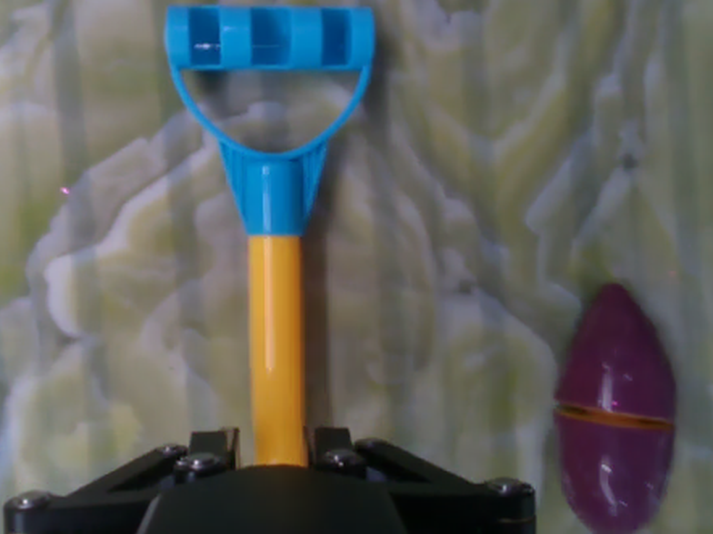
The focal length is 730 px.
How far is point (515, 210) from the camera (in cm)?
29.0
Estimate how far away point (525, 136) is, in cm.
28.9
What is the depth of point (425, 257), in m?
0.290
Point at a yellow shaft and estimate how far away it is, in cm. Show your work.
Position in the image: (276, 302)
Opposite edges: (250, 351), (302, 350)
Span in pixels = sqrt((302 - 250)**2 + (351 - 350)**2) = 52 px
True span ~ 1.9 cm
Distance from the camera = focal length * true span / span in pixels = 730 * 1.9 / 52 = 26.7 cm
